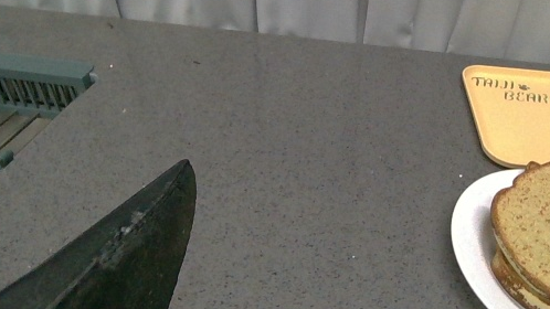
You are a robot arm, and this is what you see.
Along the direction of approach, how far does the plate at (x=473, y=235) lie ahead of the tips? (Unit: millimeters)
Approximately 203 mm
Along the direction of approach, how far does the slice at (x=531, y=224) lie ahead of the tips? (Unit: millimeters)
Approximately 188 mm
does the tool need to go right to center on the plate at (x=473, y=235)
Yes
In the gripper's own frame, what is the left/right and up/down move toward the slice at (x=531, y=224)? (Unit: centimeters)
Right 15.5 cm / down 21.3 cm
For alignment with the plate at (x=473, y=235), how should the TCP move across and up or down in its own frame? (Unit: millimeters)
Right 114 mm / down 242 mm
